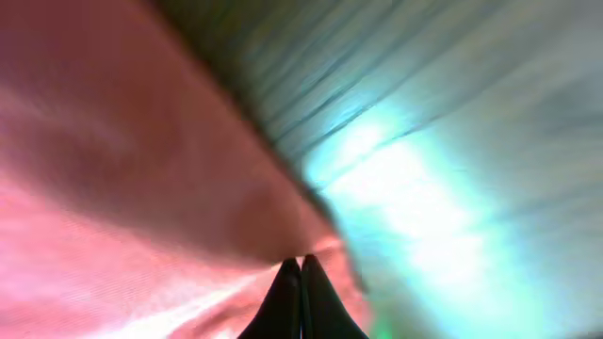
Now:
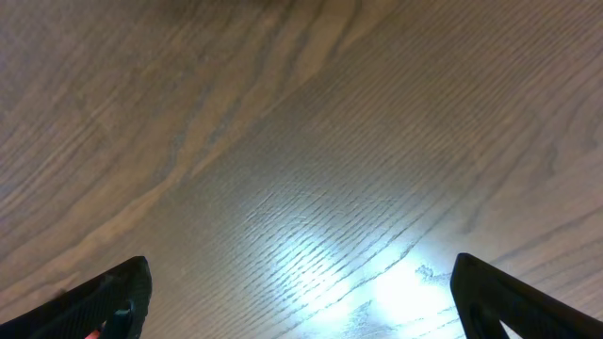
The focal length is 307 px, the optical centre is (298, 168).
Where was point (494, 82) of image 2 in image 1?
out of view
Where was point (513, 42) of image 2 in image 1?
out of view
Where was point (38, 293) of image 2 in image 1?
out of view
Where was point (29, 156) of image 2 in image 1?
out of view
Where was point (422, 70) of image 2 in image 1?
out of view
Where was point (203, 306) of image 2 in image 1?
out of view
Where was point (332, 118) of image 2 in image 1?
out of view
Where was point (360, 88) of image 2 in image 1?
out of view
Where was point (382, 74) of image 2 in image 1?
out of view
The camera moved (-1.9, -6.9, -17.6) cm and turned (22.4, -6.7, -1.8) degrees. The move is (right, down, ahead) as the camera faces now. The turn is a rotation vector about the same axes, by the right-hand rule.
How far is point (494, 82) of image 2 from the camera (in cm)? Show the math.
In image 1: out of view, so can't triangulate
Depth: about 22.8 cm
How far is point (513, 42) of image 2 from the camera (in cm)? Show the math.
In image 1: out of view, so can't triangulate
Depth: about 22.2 cm
